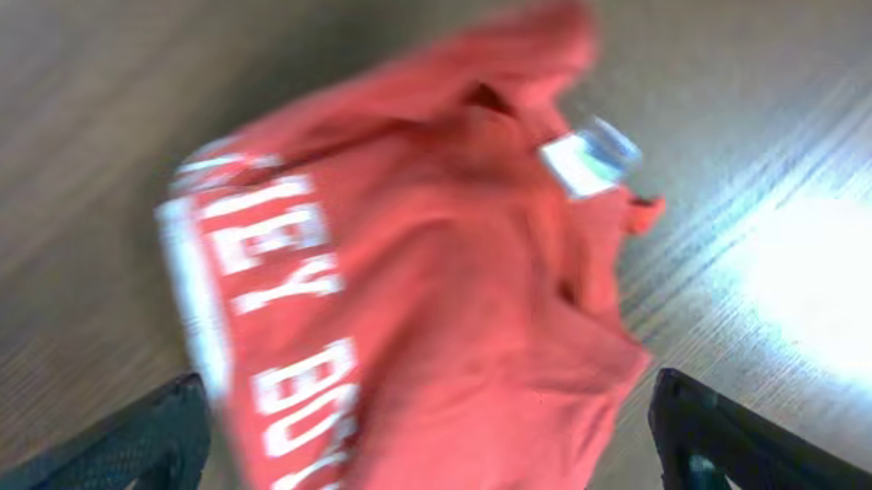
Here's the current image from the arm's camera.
Q1. Would a 20 cm advance of the TCP along its approach vector fall short of the cloth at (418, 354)?
[1] No [2] Yes
A1. 1

Q2. Is the gripper pointing at the cloth tightly enough, meaning within 4 cm?
[1] No [2] Yes
A2. 1

